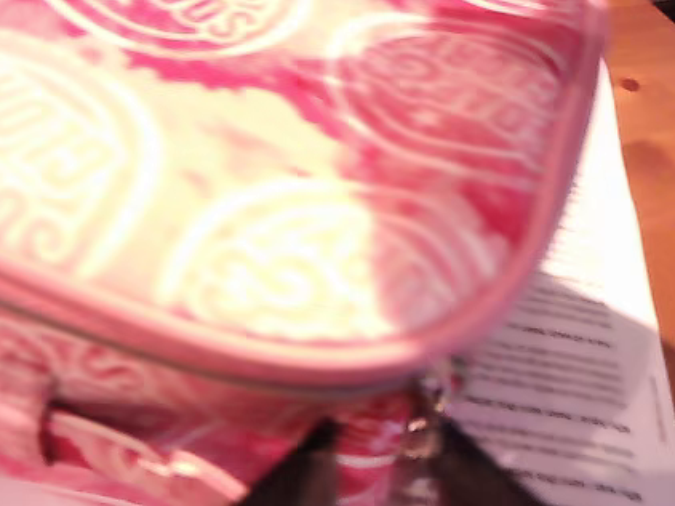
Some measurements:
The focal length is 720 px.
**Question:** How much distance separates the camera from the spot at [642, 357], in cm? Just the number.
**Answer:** 23.5

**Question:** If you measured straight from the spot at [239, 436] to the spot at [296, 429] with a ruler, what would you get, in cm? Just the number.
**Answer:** 1.3

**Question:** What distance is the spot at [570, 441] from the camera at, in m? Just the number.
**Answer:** 0.207

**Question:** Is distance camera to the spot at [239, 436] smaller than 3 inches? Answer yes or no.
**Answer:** no

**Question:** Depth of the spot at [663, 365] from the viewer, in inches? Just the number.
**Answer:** 9.2

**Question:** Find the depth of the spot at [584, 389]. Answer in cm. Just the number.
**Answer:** 22.1

